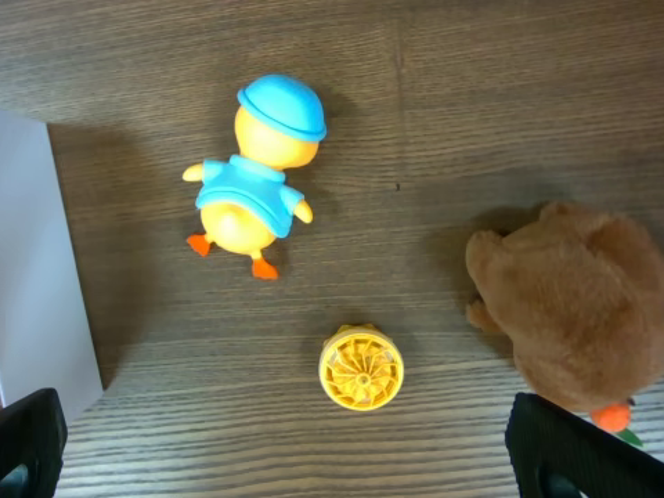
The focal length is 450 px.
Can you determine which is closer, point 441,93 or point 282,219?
point 282,219

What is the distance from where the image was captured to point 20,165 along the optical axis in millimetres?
244

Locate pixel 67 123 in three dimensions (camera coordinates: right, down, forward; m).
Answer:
(-0.176, -0.083, 0.281)

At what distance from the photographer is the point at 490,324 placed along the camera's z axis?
290mm

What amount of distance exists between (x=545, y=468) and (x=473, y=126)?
0.785ft

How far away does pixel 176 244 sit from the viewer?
29.0cm

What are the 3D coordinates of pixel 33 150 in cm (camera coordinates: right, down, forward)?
(-18.4, -6.1, 26.0)

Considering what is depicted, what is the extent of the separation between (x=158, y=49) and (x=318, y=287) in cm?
18.6

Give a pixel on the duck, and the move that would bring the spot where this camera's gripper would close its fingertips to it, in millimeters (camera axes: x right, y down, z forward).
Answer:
[252, 180], offset (-36, -73, 156)

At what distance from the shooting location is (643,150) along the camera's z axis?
0.293m

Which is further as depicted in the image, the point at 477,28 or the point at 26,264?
the point at 477,28

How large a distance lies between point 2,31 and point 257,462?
0.338 m

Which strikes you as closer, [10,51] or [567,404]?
[567,404]

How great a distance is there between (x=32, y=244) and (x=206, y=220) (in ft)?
0.338

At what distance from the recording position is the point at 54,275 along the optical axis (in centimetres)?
26.1

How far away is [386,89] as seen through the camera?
0.936 ft

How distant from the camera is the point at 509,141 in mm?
290

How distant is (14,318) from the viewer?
21.4 centimetres
